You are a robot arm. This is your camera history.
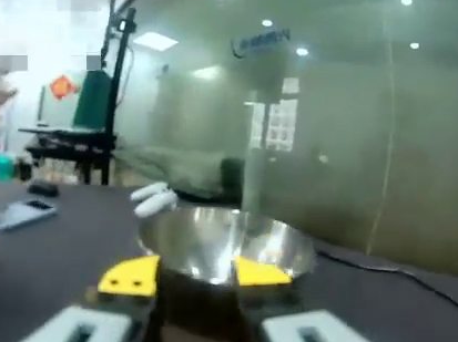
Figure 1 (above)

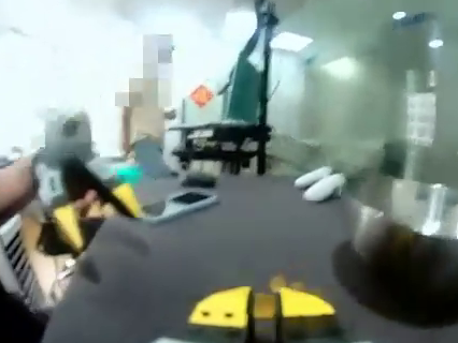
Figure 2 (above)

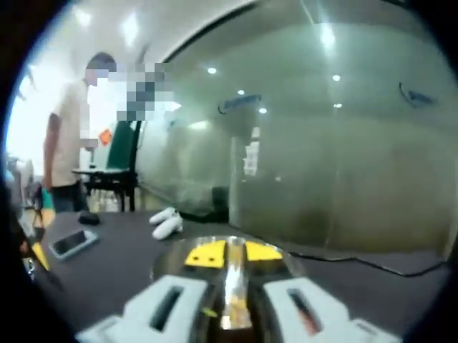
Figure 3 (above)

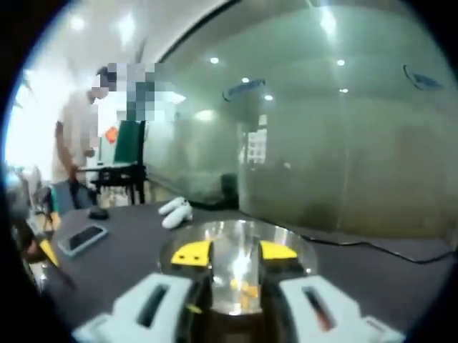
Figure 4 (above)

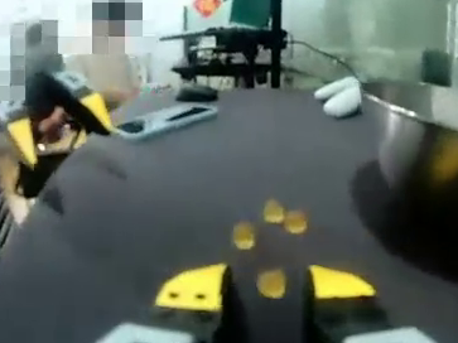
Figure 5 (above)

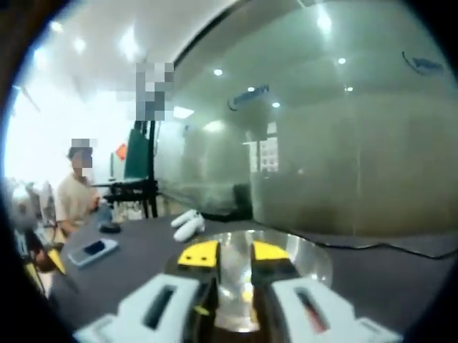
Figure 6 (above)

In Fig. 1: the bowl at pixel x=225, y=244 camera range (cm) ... 31.8
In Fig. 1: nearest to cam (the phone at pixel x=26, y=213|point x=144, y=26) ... phone at pixel x=26, y=213
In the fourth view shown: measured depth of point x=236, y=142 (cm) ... 62.2
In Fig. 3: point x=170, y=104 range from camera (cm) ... 105.2
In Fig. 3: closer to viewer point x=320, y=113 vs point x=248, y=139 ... point x=320, y=113
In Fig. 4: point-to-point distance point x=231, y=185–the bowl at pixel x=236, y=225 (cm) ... 42.3
